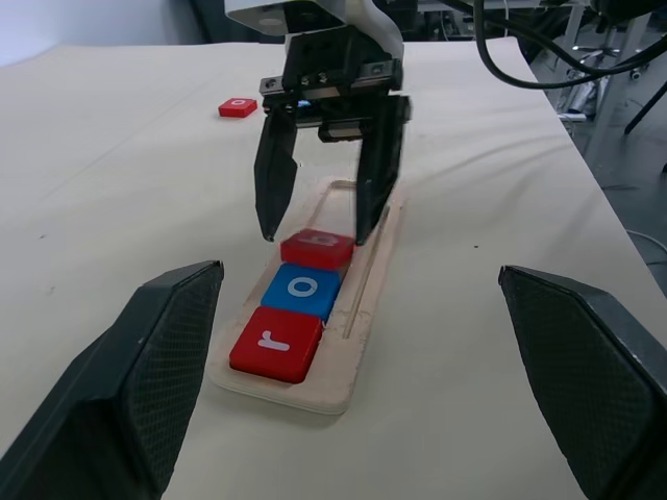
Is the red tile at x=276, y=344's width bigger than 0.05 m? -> no
